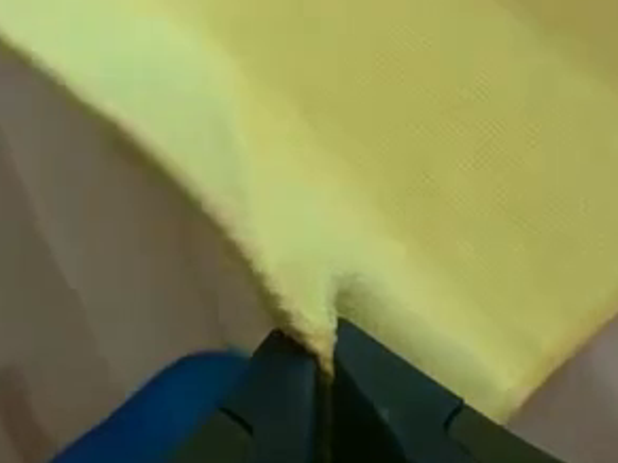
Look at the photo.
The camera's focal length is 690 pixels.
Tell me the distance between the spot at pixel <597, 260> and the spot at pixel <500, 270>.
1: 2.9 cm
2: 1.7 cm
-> 1
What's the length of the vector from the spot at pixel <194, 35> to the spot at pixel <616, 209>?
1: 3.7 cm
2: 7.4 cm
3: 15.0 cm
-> 3
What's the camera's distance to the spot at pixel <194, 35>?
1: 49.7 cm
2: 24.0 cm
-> 2
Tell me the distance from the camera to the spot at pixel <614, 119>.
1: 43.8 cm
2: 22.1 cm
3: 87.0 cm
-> 2
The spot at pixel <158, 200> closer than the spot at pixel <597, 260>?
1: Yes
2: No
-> 2
